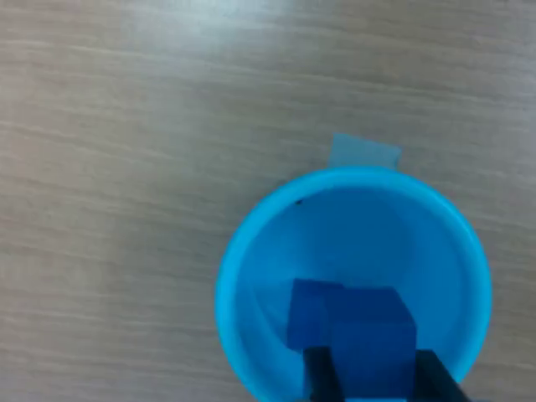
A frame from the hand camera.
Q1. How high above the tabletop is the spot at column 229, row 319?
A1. 0.072 m

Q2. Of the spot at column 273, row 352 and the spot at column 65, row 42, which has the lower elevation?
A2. The spot at column 65, row 42

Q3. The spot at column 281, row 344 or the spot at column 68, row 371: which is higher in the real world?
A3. The spot at column 281, row 344

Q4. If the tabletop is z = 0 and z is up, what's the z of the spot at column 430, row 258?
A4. 0.031 m

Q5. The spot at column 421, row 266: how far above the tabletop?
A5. 0.023 m

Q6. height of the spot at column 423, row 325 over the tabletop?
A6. 0.043 m

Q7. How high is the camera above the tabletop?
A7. 0.251 m

